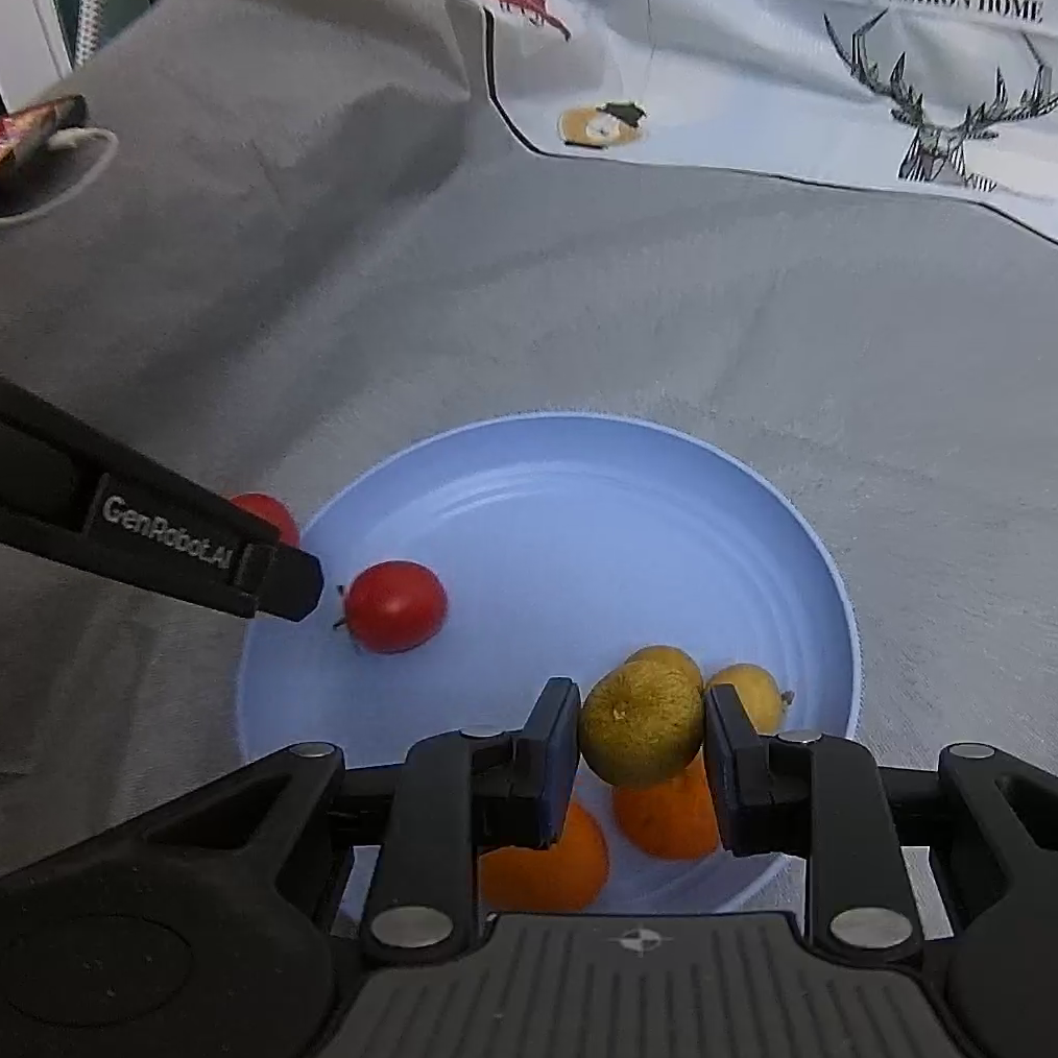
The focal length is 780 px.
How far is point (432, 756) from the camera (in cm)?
8.9
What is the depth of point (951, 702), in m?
0.239
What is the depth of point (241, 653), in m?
0.253
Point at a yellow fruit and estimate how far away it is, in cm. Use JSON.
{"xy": [642, 723], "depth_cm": 12.7}
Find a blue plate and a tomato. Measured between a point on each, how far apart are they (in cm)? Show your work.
Blue plate: at (815, 549), depth ≈ 25.0 cm
Tomato: at (392, 603), depth ≈ 24.3 cm
Gap in the image plane ≈ 13.8 cm
Depth gap = 25.0 - 24.3 = 0.7 cm
Distance = √(gap in the image plane² + depth gap²) = √(13.8² + 0.7²) = 13.8 cm
